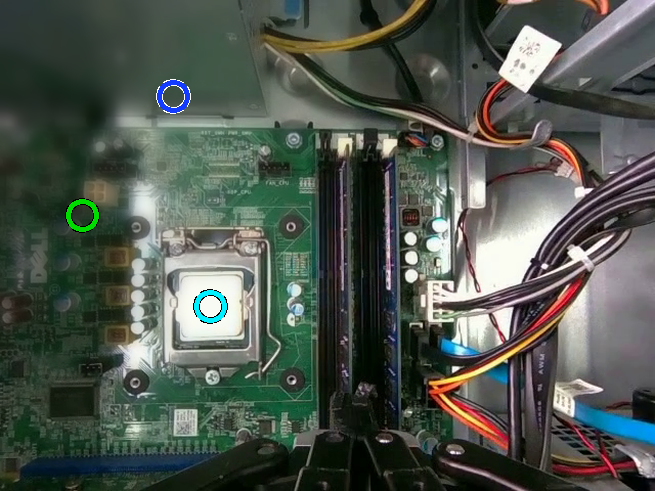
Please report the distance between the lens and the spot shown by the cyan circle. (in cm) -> That's 19.2 cm.
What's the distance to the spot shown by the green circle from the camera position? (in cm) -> About 19.0 cm.
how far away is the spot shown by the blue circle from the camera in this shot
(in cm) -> About 18.4 cm from the camera.
